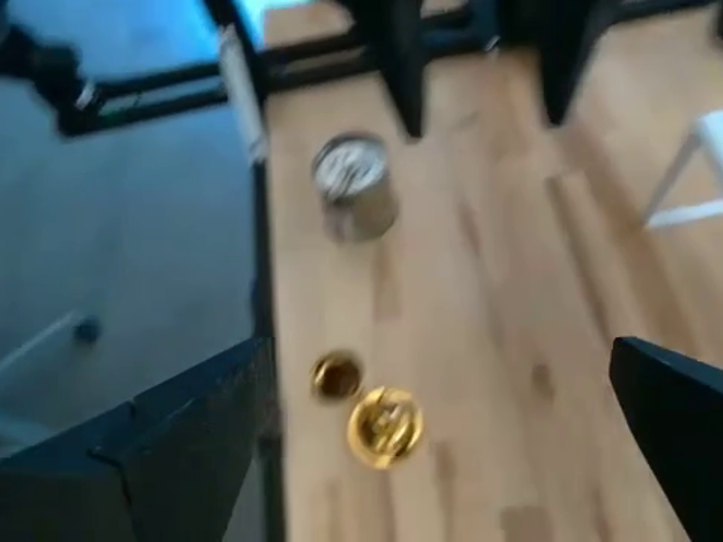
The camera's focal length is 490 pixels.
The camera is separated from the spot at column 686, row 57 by 58.3 cm.
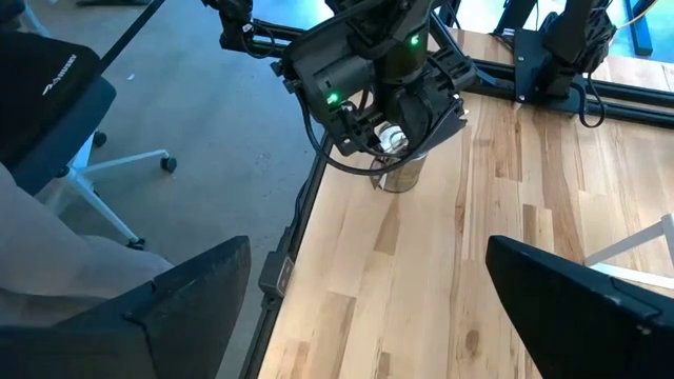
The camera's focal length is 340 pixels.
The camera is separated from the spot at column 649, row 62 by 70.5 cm.
